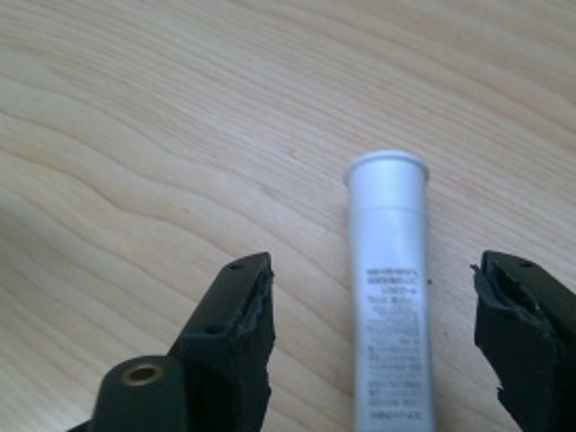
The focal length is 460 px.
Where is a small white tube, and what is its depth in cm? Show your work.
Pixel: (392, 339)
Opposite edges: (354, 320), (426, 318)
Apparent span = sqrt((426 - 354)^2 + (320 - 318)^2) = 72 px
Real span: about 1.9 cm
Depth = focal length * real span / apparent span = 460 * 1.9 / 72 = 12.1 cm
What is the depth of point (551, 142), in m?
0.167
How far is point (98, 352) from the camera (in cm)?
13.9
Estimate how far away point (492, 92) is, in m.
0.177
